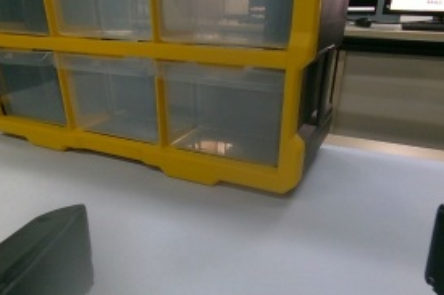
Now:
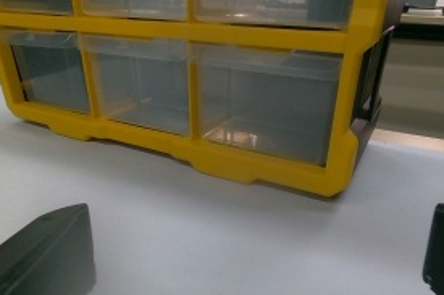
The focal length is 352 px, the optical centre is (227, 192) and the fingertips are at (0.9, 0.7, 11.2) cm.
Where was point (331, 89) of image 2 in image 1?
[278, 100]
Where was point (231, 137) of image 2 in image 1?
[198, 144]
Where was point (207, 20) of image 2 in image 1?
[170, 40]
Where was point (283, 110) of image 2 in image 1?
[240, 119]
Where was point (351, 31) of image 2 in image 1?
[290, 50]
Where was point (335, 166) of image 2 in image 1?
[285, 167]
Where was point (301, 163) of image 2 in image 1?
[257, 165]
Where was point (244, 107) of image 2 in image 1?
[208, 117]
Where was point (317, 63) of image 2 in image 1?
[265, 78]
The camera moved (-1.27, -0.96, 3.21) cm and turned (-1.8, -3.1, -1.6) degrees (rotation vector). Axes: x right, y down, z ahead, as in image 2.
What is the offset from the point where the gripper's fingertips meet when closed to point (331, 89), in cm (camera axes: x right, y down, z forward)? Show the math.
Match in image 1: (278, 100)
Lens distortion: small
Without the rotation = (278, 100) rotated by (1.8, 3.1, 1.6) degrees = (301, 89)
Parallax in x = 301 - 331 = -30 px
Pixels from centre = 301 - 227 = 74 px
Depth = (focal length * move right - pixels from centre * move ahead) / parallax = (352 * (-1.27) - 74 * 3.21) / (-30) = (-447.04 - 237.54) / (-30) = -684.58 / (-30) = 22.8 cm
Right of the camera = (x - centre x) * depth / focal length = (331 - 227) * 22.8 / 352 = 6.7 cm
Down from the camera = (y - centre y) * depth / focal length = (89 - 192) * 22.8 / 352 = -6.7 cm
From the fingertips = (right, down, depth) - fingertips = (6.7, -6.7, 22.8) - (0.9, 0.7, 11.2) = (5.8, -7.4, 11.6) cm
Would the fingertips close on that exact spot? no
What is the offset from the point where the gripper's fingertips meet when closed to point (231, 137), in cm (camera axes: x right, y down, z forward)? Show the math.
Match in image 1: (198, 144)
Lens distortion: small, but the shift is too small to rely on once the turn is undone
Depth by eye ~ 29.4 cm
Right of the camera = (x - centre x) * depth / focal length = (231 - 227) * 29.4 / 352 = 0.3 cm
Down from the camera = (y - centre y) * depth / focal length = (137 - 192) * 29.4 / 352 = -4.6 cm
From the fingertips = (right, down, depth) - fingertips = (0.3, -4.6, 29.4) - (0.9, 0.7, 11.2) = (-0.6, -5.3, 18.2) cm
Would the fingertips close on that exact spot? no
